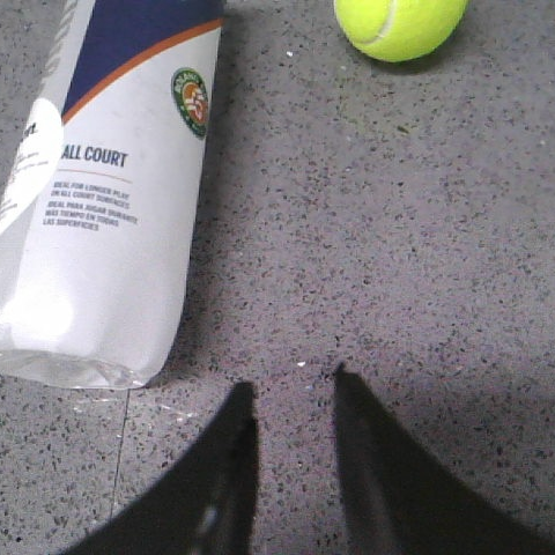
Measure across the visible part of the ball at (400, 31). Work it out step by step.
Real span ≈ 5.6 cm
Opposite edges: (342, 31), (453, 31)
Apparent span = 453 − 342 = 111 px
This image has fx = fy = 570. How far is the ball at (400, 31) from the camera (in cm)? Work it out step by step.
Distance from the camera = focal length × real span ÷ apparent span = 570 × 5.6 ÷ 111 = 28.8 cm
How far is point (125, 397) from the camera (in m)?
0.243
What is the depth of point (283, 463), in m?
0.229
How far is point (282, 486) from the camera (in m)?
0.225
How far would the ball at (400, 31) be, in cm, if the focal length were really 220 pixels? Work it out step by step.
Distance from the camera = focal length × real span ÷ apparent span = 220 × 5.6 ÷ 111 = 11.1 cm
